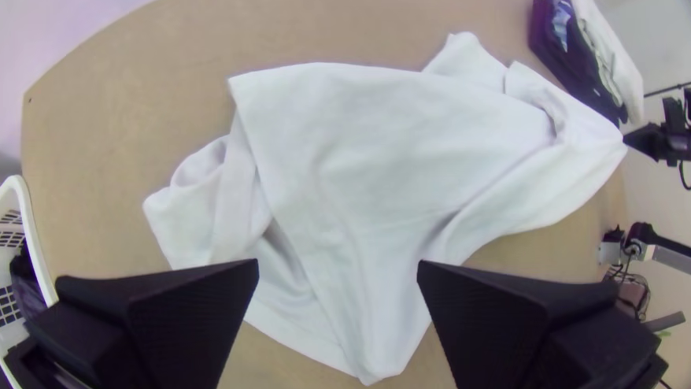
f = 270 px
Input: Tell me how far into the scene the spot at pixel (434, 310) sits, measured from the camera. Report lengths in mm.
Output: 90mm
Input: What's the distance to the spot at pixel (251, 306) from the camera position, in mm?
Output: 231mm
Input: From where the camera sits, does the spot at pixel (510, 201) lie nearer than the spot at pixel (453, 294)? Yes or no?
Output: no
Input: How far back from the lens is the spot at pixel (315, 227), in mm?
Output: 249mm
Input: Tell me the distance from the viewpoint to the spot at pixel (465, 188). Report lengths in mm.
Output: 264mm
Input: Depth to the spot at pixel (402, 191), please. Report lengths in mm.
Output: 261mm
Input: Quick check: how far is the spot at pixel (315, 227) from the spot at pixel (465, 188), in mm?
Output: 158mm
